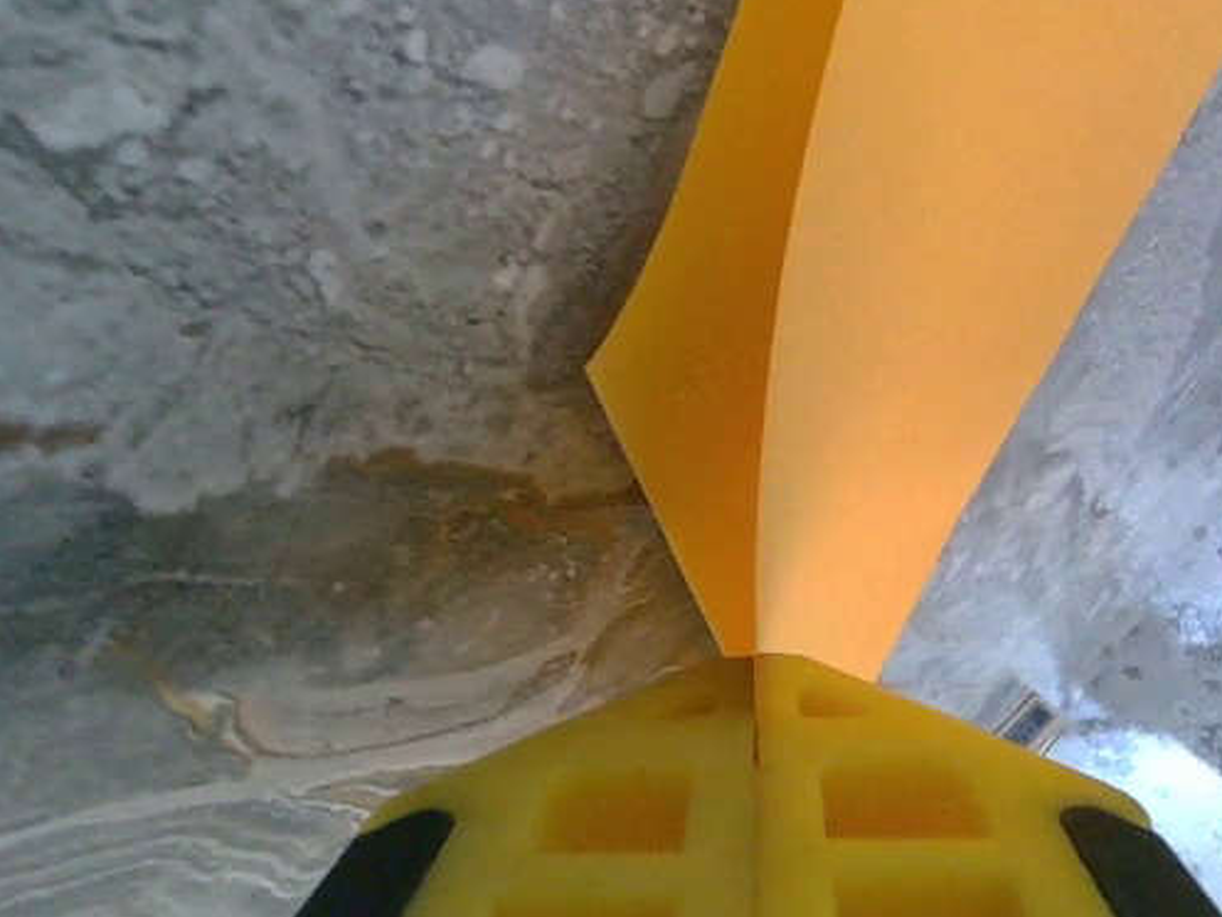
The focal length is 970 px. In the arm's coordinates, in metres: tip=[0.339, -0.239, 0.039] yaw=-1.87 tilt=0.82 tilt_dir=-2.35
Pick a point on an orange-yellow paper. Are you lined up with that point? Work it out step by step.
Orange-yellow paper: pixel (925, 166)
Where the gripper would land, going straight down: (594, 549)
Offset right in the picture ≈ 0.045 m
Offset up in the picture ≈ 0.031 m
Picture right, in the arm's axes = (cos(yaw), sin(yaw)) = (cos(-1.87), sin(-1.87)) = (-0.295, -0.956)
Picture up, in the arm's axes = (-sin(yaw), cos(yaw)) = (0.956, -0.295)
Move = offset right * picture right + offset up * picture up = 0.045 * (-0.295, -0.956) + 0.031 * (0.956, -0.295) = (0.016, -0.052) m
New position = tip + move = (0.339, -0.239) + (0.016, -0.052) = (0.355, -0.291) m
Length of the move = sqrt(0.016^2 + (-0.052)^2) = 0.054 m
Lined up (within 0.02 m)? 0.054 >= 0.02, so no
